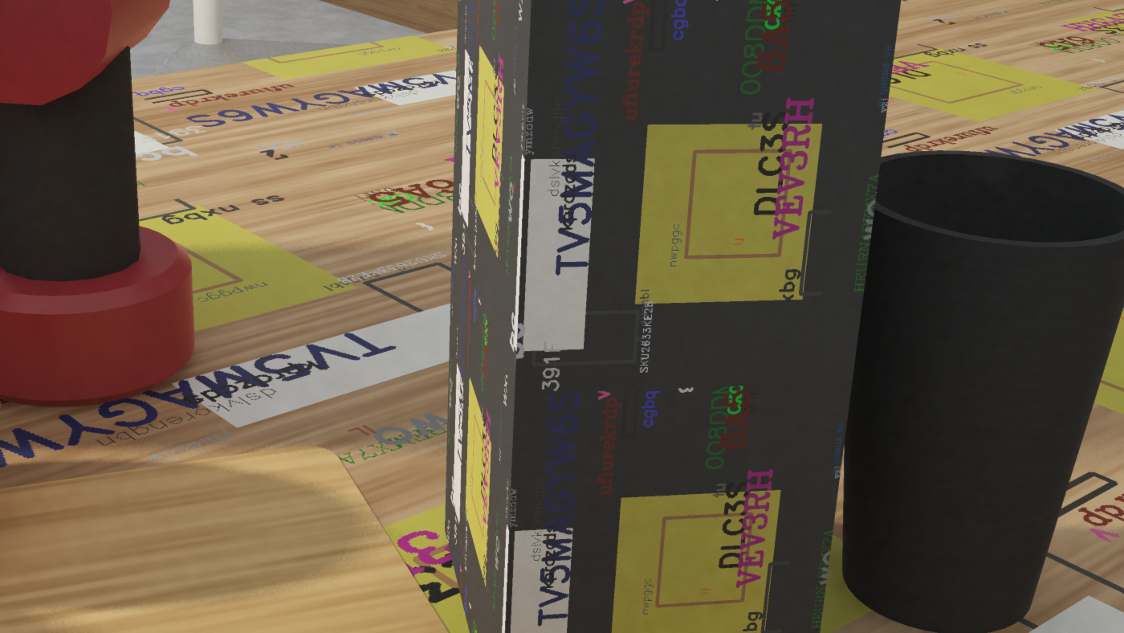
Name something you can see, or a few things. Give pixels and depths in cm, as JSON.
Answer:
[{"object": "cup", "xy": [974, 380], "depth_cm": 36.8}]

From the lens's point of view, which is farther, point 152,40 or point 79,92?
point 152,40

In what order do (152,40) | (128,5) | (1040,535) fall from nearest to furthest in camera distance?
(1040,535) < (128,5) < (152,40)

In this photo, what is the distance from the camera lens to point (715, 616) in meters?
0.344

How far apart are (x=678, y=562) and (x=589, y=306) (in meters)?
0.061

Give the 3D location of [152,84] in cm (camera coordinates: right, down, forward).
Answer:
(-19.8, -11.2, 80.9)

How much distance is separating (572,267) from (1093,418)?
26.7 cm

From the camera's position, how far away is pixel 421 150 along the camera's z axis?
28.86 inches

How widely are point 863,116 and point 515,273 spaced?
70 mm

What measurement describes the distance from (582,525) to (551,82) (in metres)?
0.090

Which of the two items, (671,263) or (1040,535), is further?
(1040,535)

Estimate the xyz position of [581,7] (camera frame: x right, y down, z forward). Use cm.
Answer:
(0.3, -5.3, 28.9)

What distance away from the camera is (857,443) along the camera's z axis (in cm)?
39.8

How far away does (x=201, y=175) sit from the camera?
68.7 cm

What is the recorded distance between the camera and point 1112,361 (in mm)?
557

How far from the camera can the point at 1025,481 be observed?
1.253 ft

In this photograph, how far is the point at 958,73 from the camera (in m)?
0.907

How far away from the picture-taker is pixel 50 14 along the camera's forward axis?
44.5 centimetres
